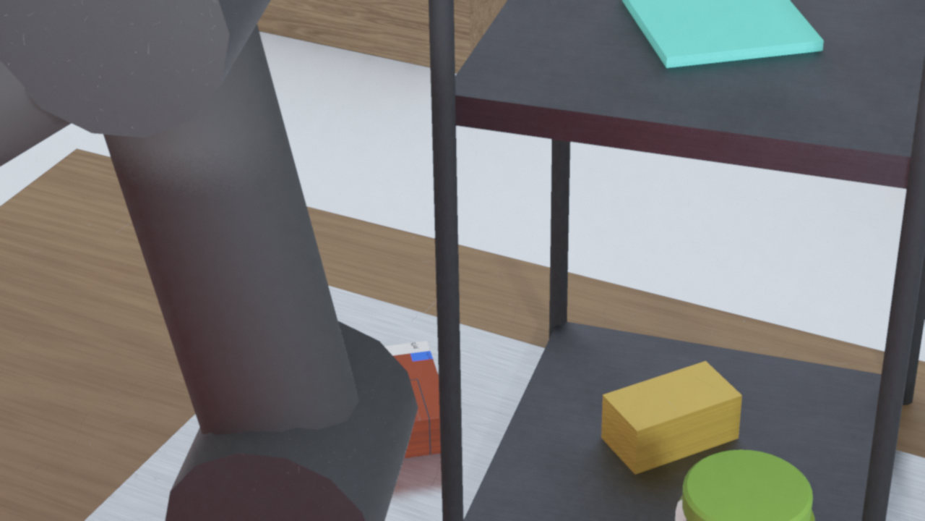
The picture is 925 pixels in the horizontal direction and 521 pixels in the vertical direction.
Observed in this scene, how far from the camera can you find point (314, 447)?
87.5 cm

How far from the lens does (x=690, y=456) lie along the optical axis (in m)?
1.170

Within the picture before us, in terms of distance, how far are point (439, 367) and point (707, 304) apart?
1507 mm

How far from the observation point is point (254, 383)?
86.3 cm

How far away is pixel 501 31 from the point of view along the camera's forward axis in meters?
1.001

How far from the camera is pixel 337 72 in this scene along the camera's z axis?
10.132 feet

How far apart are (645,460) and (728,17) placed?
0.987 ft

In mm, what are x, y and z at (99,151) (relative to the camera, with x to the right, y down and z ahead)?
(-565, -169, 2876)

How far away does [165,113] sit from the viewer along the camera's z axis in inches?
30.28

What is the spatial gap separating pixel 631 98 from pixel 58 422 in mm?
505

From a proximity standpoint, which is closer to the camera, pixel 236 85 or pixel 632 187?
pixel 236 85

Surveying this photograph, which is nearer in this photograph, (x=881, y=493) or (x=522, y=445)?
(x=881, y=493)

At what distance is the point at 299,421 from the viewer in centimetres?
87.9

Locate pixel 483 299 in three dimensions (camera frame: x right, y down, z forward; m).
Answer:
(0.016, 0.029, 1.353)

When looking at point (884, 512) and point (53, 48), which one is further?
point (884, 512)

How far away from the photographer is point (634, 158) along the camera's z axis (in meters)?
2.832

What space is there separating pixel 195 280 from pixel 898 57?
0.392 metres

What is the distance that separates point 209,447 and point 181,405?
0.377 metres

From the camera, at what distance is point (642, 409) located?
1.154 meters

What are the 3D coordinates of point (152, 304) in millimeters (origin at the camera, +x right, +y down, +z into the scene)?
(-228, 32, 1354)

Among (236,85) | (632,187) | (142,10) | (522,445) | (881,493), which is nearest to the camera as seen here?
(142,10)

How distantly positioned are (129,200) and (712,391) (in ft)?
1.538

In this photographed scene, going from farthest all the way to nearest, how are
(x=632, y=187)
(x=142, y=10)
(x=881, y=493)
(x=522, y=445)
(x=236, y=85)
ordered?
1. (x=632, y=187)
2. (x=522, y=445)
3. (x=881, y=493)
4. (x=236, y=85)
5. (x=142, y=10)
